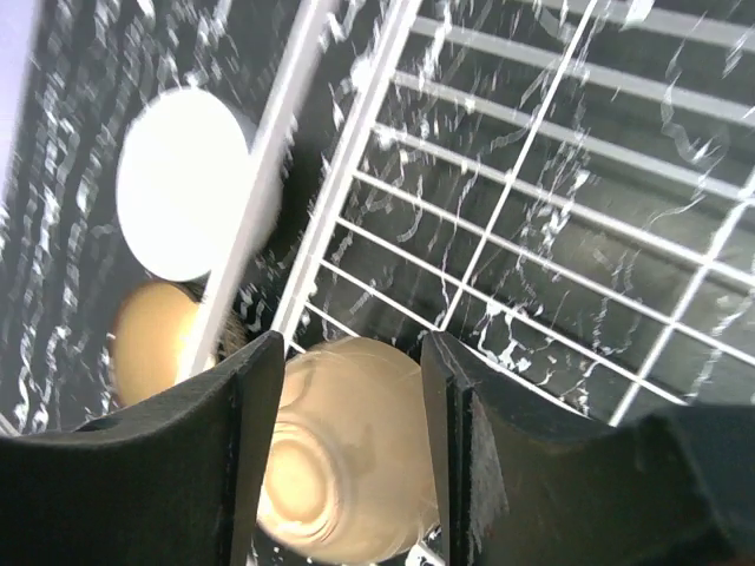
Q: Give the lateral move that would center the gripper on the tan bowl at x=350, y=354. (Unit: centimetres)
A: 0.4 cm to the left.
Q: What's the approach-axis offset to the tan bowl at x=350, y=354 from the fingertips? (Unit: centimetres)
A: 3.5 cm.
